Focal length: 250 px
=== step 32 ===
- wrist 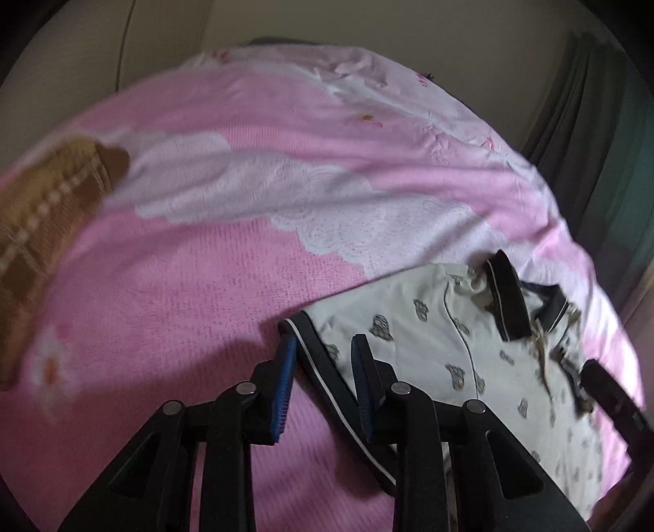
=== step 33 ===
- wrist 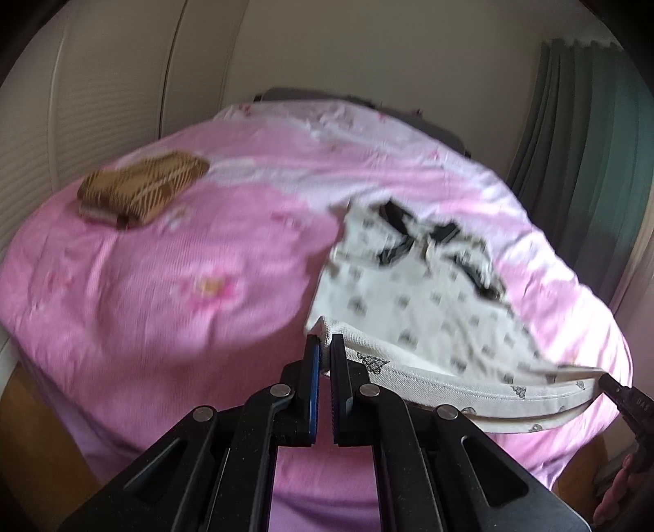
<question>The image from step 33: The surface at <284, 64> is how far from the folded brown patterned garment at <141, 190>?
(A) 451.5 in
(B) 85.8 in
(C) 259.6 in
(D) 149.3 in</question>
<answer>B</answer>
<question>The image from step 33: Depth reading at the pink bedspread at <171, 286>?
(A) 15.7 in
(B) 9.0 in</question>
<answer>B</answer>
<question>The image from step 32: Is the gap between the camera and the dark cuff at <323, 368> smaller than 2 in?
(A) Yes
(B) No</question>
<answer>B</answer>
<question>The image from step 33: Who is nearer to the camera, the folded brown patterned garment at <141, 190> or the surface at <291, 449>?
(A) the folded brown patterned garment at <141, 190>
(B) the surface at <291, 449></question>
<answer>B</answer>
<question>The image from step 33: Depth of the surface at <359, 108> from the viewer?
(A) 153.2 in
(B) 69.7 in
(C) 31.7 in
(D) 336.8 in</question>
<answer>C</answer>
